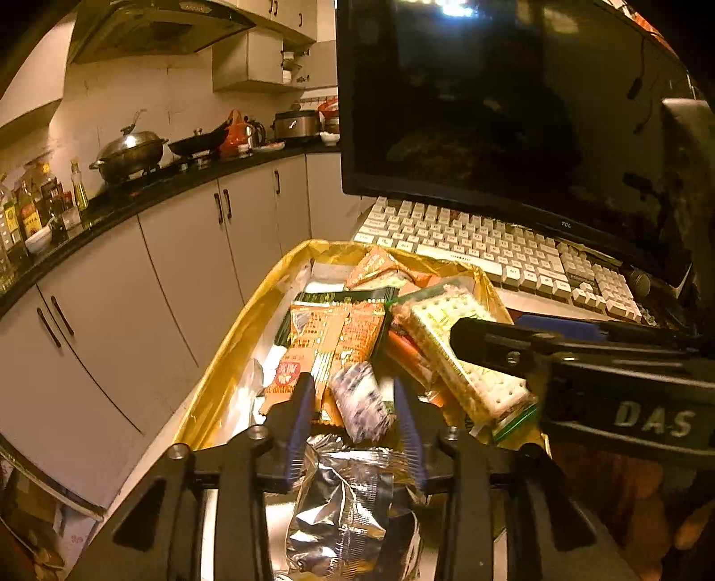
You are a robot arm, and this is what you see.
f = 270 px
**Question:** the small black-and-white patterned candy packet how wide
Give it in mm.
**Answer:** Maybe 20 mm.

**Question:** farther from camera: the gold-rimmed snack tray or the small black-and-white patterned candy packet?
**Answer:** I'd go with the gold-rimmed snack tray.

